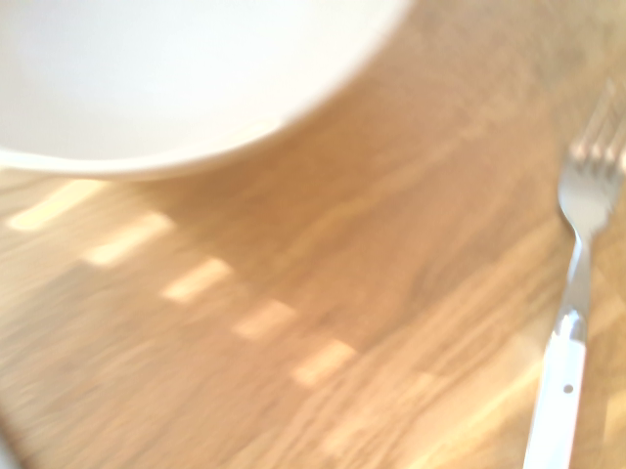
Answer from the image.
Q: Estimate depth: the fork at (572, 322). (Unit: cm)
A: 24.7 cm
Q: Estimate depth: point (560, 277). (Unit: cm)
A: 25.0 cm
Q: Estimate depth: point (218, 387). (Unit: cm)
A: 23.3 cm
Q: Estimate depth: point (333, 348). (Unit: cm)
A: 23.9 cm
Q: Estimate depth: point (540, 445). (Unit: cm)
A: 23.7 cm
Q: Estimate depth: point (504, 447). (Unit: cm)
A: 23.9 cm
